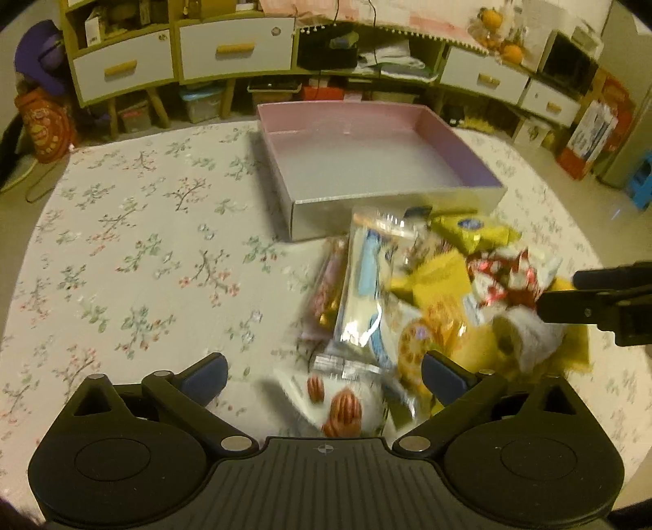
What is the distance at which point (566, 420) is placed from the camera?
2.13 inches

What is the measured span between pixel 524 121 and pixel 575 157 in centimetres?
38.0

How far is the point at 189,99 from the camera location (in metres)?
0.846

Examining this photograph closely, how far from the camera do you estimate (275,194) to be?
0.308 metres

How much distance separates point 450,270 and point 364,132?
272mm

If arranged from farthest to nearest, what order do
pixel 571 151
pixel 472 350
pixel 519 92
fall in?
pixel 571 151 → pixel 519 92 → pixel 472 350

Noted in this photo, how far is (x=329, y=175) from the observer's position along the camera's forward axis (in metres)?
0.333

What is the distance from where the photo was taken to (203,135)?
0.359 metres

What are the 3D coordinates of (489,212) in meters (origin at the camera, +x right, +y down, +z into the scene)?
(0.197, -0.085, 0.326)

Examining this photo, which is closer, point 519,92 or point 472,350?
point 472,350

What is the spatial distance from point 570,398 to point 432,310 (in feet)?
0.458

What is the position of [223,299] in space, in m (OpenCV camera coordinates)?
(-0.083, 0.014, 0.236)

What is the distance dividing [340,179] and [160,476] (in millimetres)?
329

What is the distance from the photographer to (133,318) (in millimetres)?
215

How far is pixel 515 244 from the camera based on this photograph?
0.962 ft

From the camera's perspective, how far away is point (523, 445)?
5.0 centimetres

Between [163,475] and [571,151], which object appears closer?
[163,475]

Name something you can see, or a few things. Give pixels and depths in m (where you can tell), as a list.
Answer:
- pink box [281, 159]
- desk [135, 253]: 0.249 m
- pecan packet [346, 404]: 0.160 m
